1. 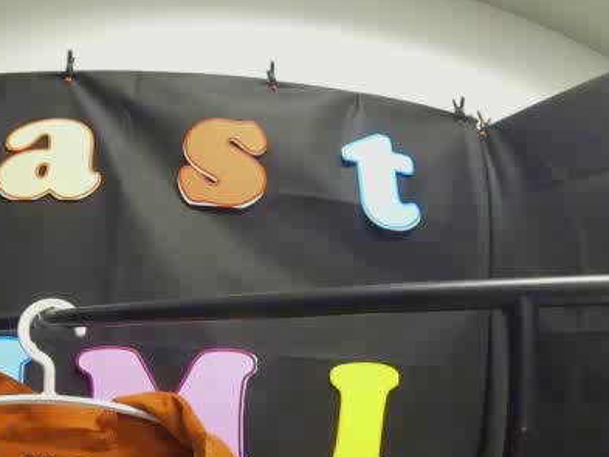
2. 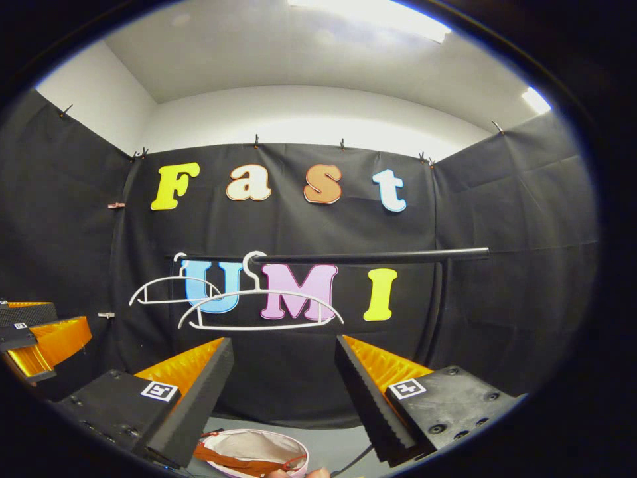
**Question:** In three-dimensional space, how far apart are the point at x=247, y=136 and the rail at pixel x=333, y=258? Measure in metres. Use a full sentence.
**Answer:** The 3D distance between the point at x=247, y=136 and the rail at pixel x=333, y=258 comes to 1.28 meters.

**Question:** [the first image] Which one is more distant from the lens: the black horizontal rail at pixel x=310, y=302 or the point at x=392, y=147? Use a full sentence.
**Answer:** Comparing the point at x=392, y=147 and the black horizontal rail at pixel x=310, y=302, the more distant object is the point at x=392, y=147.

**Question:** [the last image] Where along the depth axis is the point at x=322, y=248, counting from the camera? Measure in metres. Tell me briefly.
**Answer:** The camera depth at the point at x=322, y=248 is 1.02 meters.

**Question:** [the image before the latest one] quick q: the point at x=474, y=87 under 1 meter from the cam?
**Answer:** Nope

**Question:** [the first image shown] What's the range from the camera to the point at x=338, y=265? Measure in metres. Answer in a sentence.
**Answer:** The camera's distance to the point at x=338, y=265 comes out to 1.10 meters.

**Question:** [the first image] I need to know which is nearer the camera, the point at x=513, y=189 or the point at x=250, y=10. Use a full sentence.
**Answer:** In the comparison between the point at x=513, y=189 and the point at x=250, y=10, the closer to the camera is the point at x=513, y=189.

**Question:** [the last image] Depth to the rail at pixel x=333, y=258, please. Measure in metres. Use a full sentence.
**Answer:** The estimated depth of the rail at pixel x=333, y=258 from the camera is 0.35 meters.

